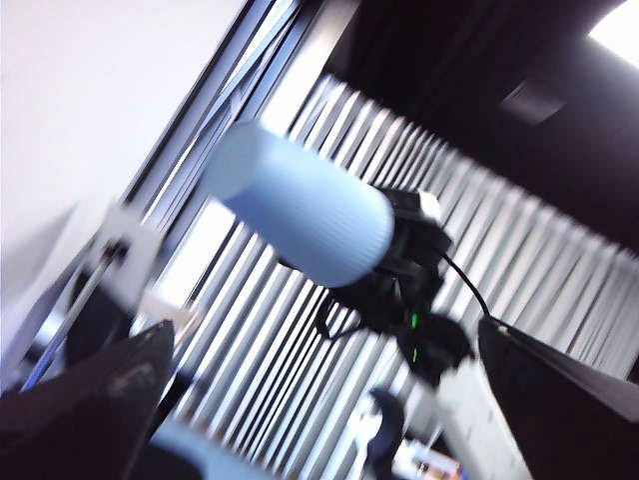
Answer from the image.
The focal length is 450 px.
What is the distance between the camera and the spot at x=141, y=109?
1227 mm.
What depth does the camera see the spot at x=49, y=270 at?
1260 mm.
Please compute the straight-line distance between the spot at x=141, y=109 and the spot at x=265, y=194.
1010 mm.
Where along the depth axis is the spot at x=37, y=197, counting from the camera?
1043 mm.
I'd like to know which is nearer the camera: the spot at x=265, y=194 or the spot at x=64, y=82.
The spot at x=265, y=194.
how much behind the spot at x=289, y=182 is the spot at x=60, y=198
738 mm.
